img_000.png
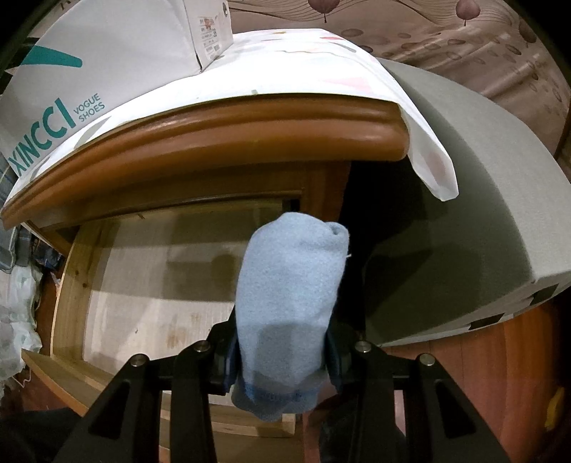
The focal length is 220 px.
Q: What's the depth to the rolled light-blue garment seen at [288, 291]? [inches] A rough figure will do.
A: 3 inches
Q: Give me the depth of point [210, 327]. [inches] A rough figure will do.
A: 9 inches
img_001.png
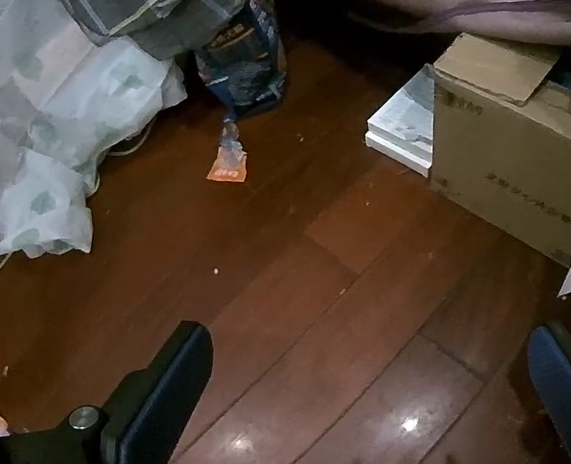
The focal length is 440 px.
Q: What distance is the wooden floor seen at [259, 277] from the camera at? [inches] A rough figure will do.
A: 25 inches
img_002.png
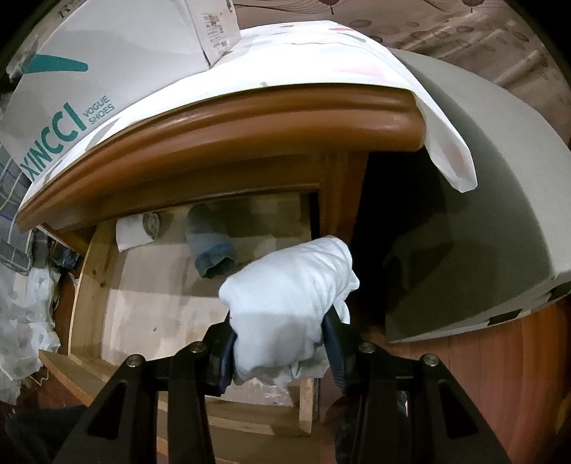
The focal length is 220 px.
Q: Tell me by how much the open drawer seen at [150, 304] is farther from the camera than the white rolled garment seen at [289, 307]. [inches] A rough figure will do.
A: 7 inches
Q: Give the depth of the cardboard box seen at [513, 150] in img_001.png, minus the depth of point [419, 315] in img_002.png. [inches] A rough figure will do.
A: 8 inches
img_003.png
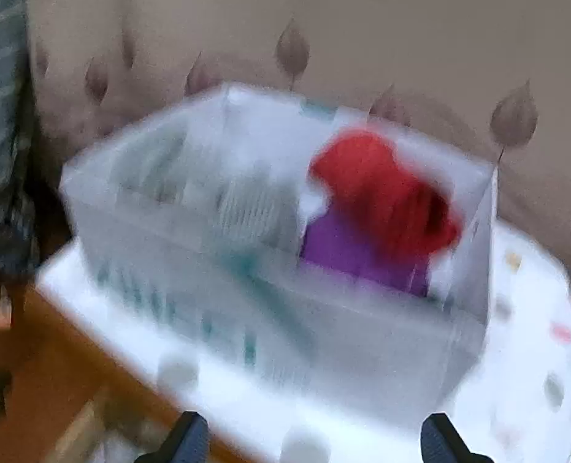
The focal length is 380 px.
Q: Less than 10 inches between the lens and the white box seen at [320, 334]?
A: yes
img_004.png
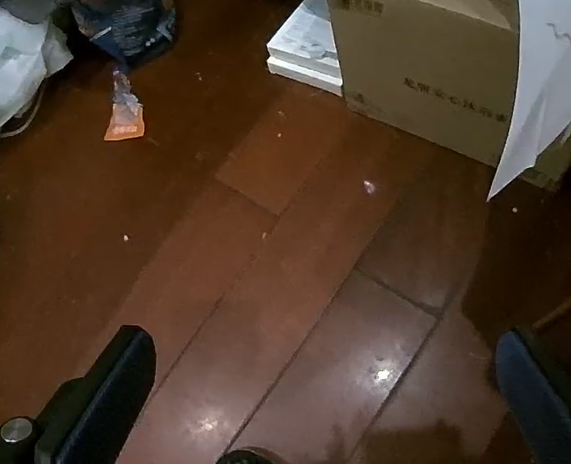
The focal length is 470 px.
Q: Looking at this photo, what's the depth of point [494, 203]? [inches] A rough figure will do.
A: 21 inches
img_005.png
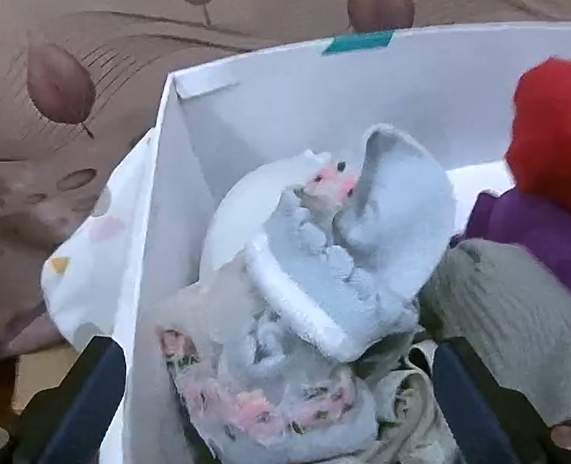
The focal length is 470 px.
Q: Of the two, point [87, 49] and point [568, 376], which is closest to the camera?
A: point [568, 376]
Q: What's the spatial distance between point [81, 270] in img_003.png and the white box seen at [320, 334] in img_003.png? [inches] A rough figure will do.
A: 10 inches
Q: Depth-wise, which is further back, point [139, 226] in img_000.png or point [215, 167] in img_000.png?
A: point [139, 226] in img_000.png
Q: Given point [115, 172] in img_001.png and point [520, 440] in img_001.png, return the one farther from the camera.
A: point [115, 172] in img_001.png
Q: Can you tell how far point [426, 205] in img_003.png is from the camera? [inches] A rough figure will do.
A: 7 inches
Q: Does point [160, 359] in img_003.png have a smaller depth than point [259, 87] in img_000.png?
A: no
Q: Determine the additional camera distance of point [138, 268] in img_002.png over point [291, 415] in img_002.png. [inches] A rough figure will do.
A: 6 inches
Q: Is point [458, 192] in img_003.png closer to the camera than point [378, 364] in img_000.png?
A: no
